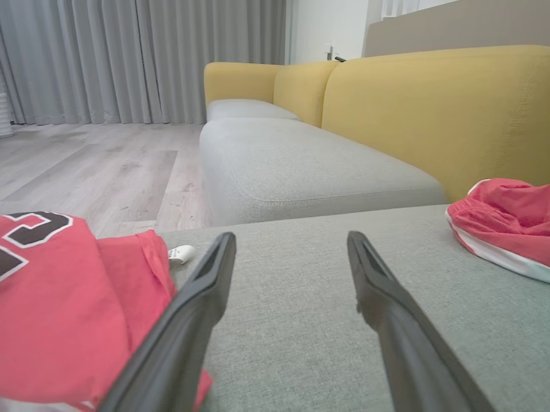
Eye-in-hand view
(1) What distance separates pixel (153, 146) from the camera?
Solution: 229.6 centimetres.
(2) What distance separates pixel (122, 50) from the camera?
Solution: 301.0 centimetres.
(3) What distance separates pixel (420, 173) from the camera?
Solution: 73.0 centimetres.
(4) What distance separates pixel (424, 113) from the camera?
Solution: 83.0 centimetres.
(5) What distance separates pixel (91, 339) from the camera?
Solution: 15.3 centimetres.
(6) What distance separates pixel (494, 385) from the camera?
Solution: 16.4 centimetres.
